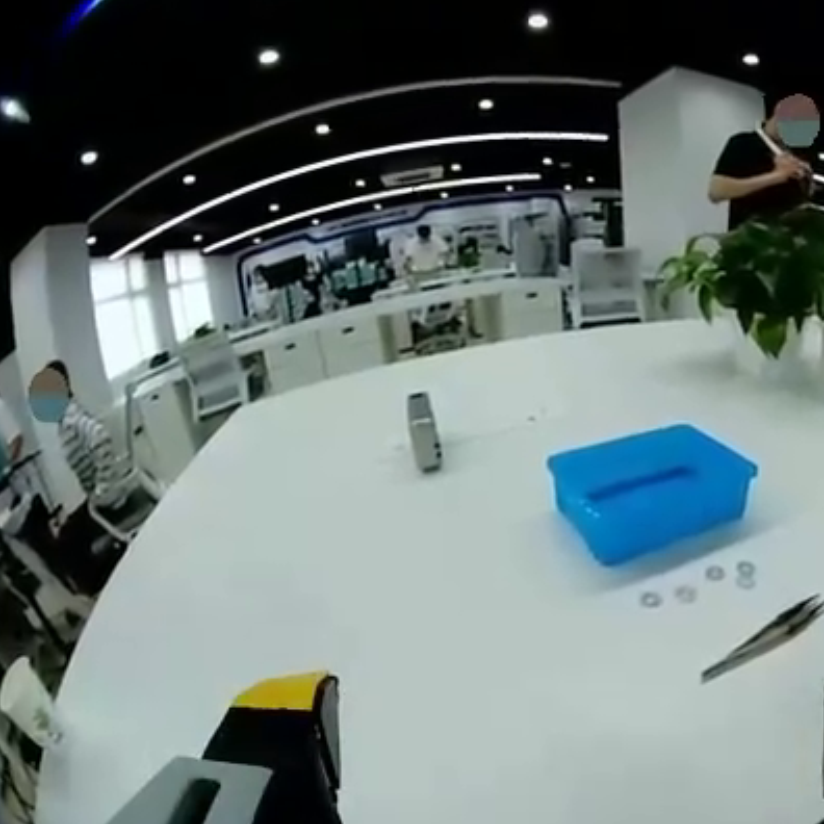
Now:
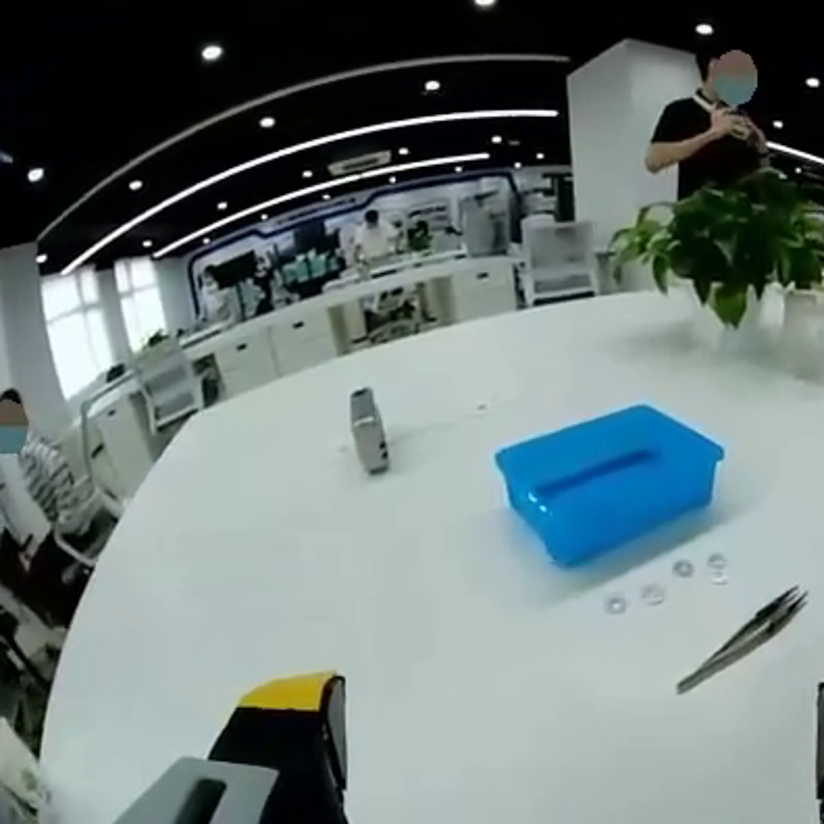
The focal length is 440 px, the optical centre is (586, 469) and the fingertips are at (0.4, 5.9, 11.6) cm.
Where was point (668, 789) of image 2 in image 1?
[685, 770]
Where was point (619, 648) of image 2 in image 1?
[649, 641]
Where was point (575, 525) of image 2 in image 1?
[617, 529]
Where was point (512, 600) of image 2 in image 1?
[553, 594]
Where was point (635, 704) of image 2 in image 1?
[659, 693]
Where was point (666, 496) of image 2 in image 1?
[703, 507]
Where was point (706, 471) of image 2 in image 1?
[740, 486]
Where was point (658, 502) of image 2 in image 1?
[695, 513]
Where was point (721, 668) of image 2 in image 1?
[743, 663]
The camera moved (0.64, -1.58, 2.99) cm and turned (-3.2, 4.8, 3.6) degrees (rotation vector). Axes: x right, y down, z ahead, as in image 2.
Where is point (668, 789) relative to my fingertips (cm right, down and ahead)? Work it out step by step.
Same point in image 1: (685, 770)
Lens distortion: too large to triangulate
Depth by eye ≈ 18.3 cm
Right of the camera ≈ 4.3 cm
Down from the camera ≈ 16.8 cm
Offset = (right, down, depth) - fingertips = (4.3, 16.8, 18.3) - (0.4, 5.9, 11.6) = (3.9, 10.9, 6.7) cm
Would closing now pinch that exact spot? no
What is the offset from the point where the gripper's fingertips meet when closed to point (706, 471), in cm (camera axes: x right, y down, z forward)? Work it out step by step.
Same point in image 1: (740, 486)
Lens distortion: small
Without the rotation = (740, 486) rotated by (3.2, -4.8, -3.6) degrees = (700, 453)
Parallax in y = 453 - 471 = -18 px
Pixels from centre = 453 - 469 = -16 px
Depth = (focal length × move down - pixels from centre × move ahead) / parallax = (440 × (-1.58) - (-16) × 2.99) / (-18) = (-695.2 - (-47.84)) / (-18) = -647.36 / (-18) = 36.0 cm
Right of the camera ≈ 10.0 cm
Down from the camera ≈ 0.2 cm
Offset = (right, down, depth) - fingertips = (10.0, 0.2, 36.0) - (0.4, 5.9, 11.6) = (9.6, -5.7, 24.4) cm
Would closing now pinch that exact spot? no
